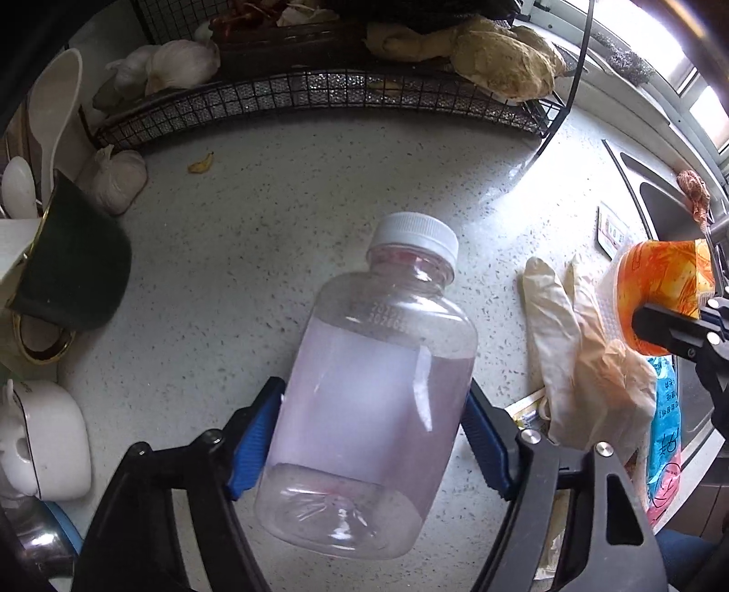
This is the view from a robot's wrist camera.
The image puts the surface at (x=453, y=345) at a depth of 9.2 centimetres.
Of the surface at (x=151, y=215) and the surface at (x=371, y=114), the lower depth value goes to the surface at (x=151, y=215).
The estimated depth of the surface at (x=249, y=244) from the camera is 14.3 centimetres.
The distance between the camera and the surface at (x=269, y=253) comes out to 14.2 centimetres.
